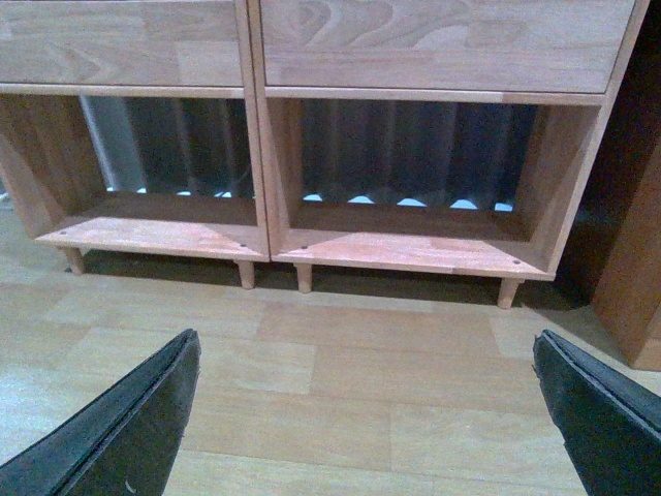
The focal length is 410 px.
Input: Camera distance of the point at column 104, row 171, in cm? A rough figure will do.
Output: 119 cm
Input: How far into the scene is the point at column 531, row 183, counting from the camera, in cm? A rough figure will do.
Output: 97 cm
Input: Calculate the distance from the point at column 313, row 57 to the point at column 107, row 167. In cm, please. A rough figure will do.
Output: 80 cm
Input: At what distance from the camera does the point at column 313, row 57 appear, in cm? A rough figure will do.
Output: 69 cm
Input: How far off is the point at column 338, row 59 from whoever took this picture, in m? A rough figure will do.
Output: 0.68 m
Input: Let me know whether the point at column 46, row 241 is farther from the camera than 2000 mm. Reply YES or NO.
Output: NO
